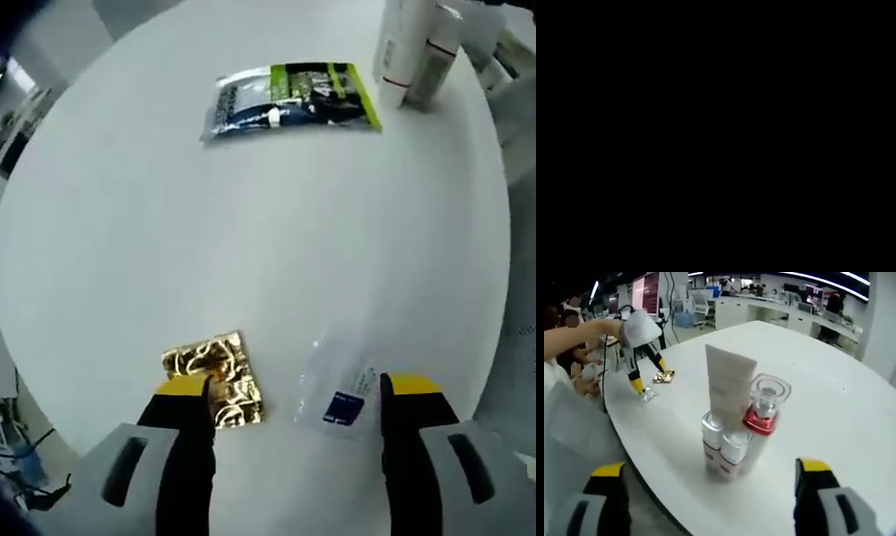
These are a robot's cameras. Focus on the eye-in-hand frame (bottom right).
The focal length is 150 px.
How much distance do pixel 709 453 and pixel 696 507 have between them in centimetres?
9.5

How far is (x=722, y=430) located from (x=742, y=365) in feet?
0.228

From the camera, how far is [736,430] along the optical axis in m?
0.155

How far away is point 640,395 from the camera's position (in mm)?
374

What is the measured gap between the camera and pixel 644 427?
298mm

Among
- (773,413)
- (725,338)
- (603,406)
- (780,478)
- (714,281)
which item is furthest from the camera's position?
(714,281)

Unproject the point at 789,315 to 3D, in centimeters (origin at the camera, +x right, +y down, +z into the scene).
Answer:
(108.4, -132.2, 178.7)

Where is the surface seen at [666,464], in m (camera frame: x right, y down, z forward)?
(-0.095, 0.111, 0.238)

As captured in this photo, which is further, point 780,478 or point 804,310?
point 804,310

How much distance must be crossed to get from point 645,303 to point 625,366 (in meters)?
0.477

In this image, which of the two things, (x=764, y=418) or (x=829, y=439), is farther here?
(x=829, y=439)

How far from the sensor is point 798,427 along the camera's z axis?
0.298 metres

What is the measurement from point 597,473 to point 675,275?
15.770 ft

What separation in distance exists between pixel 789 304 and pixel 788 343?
4636 mm

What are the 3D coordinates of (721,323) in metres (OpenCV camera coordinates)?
(0.041, -1.660, 2.744)

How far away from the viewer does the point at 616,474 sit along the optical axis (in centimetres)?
7.6

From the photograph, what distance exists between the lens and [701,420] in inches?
12.39

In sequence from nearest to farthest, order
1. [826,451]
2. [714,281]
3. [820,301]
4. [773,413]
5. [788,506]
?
[773,413] → [788,506] → [826,451] → [820,301] → [714,281]

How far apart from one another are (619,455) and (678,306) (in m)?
4.042

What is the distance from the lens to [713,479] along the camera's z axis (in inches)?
8.79

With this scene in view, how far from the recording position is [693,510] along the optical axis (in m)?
0.183

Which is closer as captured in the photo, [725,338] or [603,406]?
[603,406]

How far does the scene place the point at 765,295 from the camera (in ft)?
13.174
